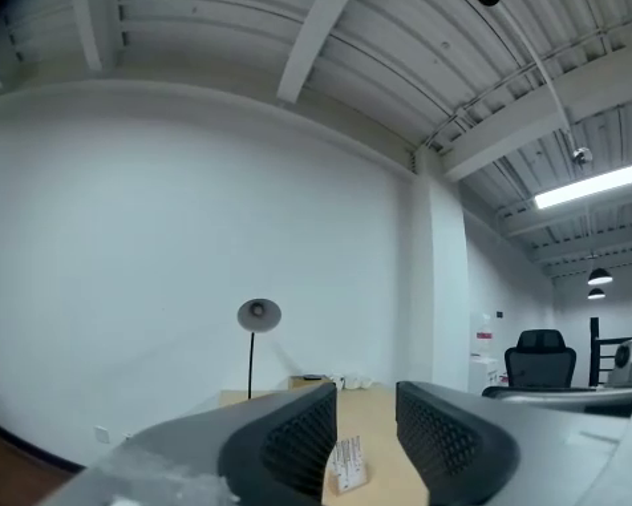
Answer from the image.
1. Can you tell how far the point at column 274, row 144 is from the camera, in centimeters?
The distance between the lens and the point at column 274, row 144 is 139.4 centimeters.
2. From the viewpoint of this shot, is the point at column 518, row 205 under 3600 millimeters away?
Yep.
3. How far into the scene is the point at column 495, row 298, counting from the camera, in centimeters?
From where the picture was taken, the point at column 495, row 298 is about 192.9 centimeters away.
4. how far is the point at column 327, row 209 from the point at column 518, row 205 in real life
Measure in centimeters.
In the real scene, the point at column 518, row 205 and the point at column 327, row 209 are separated by 281.7 centimeters, point to point.
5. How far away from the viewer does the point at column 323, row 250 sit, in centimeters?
Along the camera's viewing axis, the point at column 323, row 250 is 130.4 centimeters out.
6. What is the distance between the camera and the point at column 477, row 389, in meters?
From where the picture was taken, the point at column 477, row 389 is about 1.152 meters away.
